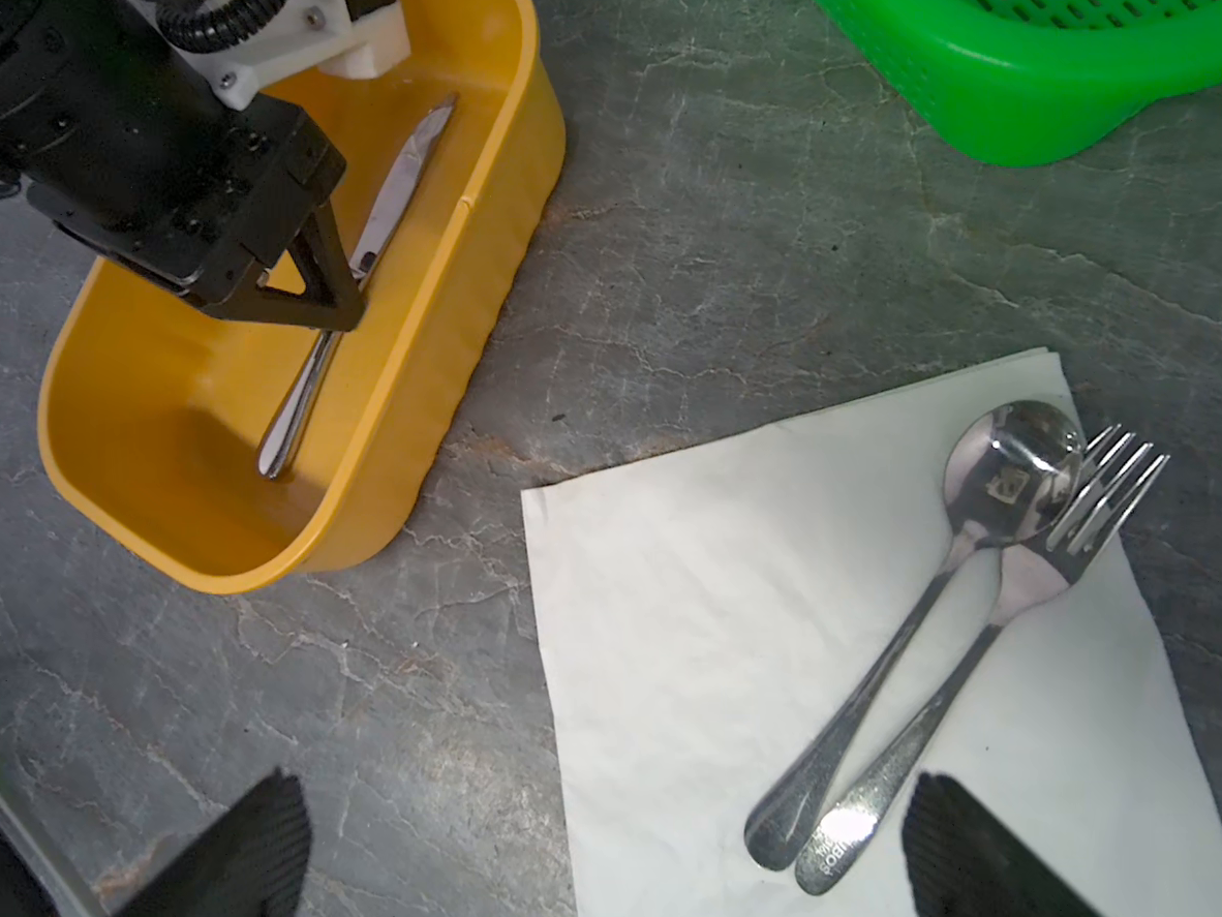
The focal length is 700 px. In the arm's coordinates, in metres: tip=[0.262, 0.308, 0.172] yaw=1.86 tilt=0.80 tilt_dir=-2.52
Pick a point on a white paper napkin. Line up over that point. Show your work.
White paper napkin: pixel (728, 639)
Where the gripper would land: (738, 702)
Error right in the image ~ -0.003 m
Error up in the image ~ 0.020 m
Image right, in the arm's axes = (cos(yaw), sin(yaw)) = (cos(1.86), sin(1.86)) = (-0.285, 0.958)
Image up, in the arm's axes = (-sin(yaw), cos(yaw)) = (-0.958, -0.285)
Move = error right * image right + error up * image up = -0.003 * (-0.285, 0.958) + 0.020 * (-0.958, -0.285) = (-0.018, -0.009) m
Target = tip + move = (0.262, 0.308) + (-0.018, -0.009) = (0.244, 0.299) m
Length of the move = sqrt((-0.018)**2 + (-0.009)**2) = 0.02012 m
Already lined up (within 0.02 m)? 0.02012 >= 0.02, so no
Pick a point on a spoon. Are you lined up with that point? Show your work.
Spoon: pixel (1007, 470)
Where the gripper would land: (738, 702)
Error right in the image ~ 0.090 m
Error up in the image ~ 0.067 m
Image right, in the arm's axes = (cos(yaw), sin(yaw)) = (cos(1.86), sin(1.86)) = (-0.285, 0.958)
Image up, in the arm's axes = (-sin(yaw), cos(yaw)) = (-0.958, -0.285)
Move = error right * image right + error up * image up = 0.090 * (-0.285, 0.958) + 0.067 * (-0.958, -0.285) = (-0.090, 0.067) m
Target = tip + move = (0.262, 0.308) + (-0.090, 0.067) = (0.172, 0.375) m
Length of the move = sqrt((-0.090)**2 + 0.067**2) = 0.112 m
Lined up (within 0.02 m)? 0.112 >= 0.02, so no
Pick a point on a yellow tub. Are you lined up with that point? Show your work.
Yellow tub: pixel (480, 272)
Where the gripper would land: (738, 702)
Error right in the image ~ -0.085 m
Error up in the image ~ 0.146 m
Image right, in the arm's axes = (cos(yaw), sin(yaw)) = (cos(1.86), sin(1.86)) = (-0.285, 0.958)
Image up, in the arm's axes = (-sin(yaw), cos(yaw)) = (-0.958, -0.285)
Move = error right * image right + error up * image up = -0.085 * (-0.285, 0.958) + 0.146 * (-0.958, -0.285) = (-0.116, -0.123) m
Target = tip + move = (0.262, 0.308) + (-0.116, -0.123) = (0.146, 0.185) m
Length of the move = sqrt((-0.116)**2 + (-0.123)**2) = 0.169 m
Lined up (within 0.02 m)? 0.169 >= 0.02, so no
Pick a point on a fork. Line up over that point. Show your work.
Fork: pixel (1105, 486)
Where the gripper would land: (738, 702)
Error right in the image ~ 0.119 m
Error up in the image ~ 0.063 m
Image right, in the arm's axes = (cos(yaw), sin(yaw)) = (cos(1.86), sin(1.86)) = (-0.285, 0.958)
Image up, in the arm's axes = (-sin(yaw), cos(yaw)) = (-0.958, -0.285)
Move = error right * image right + error up * image up = 0.119 * (-0.285, 0.958) + 0.063 * (-0.958, -0.285) = (-0.094, 0.096) m
Target = tip + move = (0.262, 0.308) + (-0.094, 0.096) = (0.168, 0.404) m
Length of the move = sqrt((-0.094)**2 + 0.096**2) = 0.134 m
Already lined up (within 0.02 m)? 0.134 >= 0.02, so no
